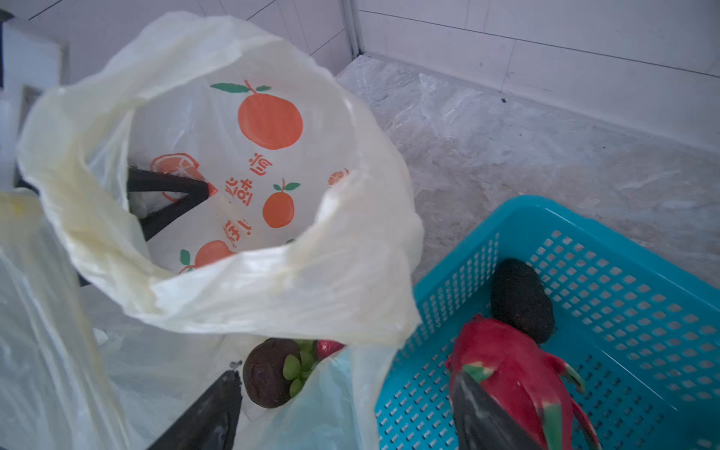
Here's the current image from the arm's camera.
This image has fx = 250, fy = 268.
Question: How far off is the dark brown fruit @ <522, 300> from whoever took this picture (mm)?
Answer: 264

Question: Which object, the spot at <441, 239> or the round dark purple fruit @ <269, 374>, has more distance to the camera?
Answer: spot at <441, 239>

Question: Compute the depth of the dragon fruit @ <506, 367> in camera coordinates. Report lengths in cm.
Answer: 21.1

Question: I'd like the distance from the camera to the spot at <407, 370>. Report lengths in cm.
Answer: 30.0

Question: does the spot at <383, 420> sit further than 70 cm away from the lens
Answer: No

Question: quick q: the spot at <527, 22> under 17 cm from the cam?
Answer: No

